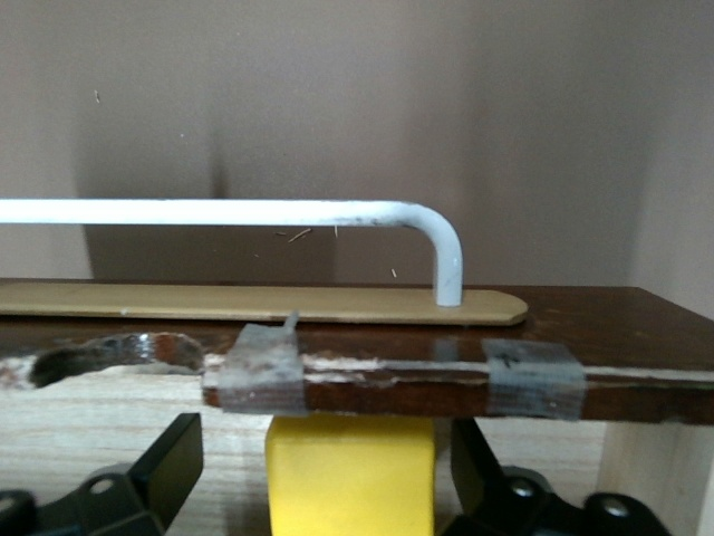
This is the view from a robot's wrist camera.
If the white handle got shoved toward the block @ (348, 475), would it move to the right from the camera's view?
Options: yes | no
Answer:
yes
Printed on a clear overhead transparency and flipped over, which side of the block @ (348, 475) would the white handle show up on, right or left?
Options: right | left
Answer:
right
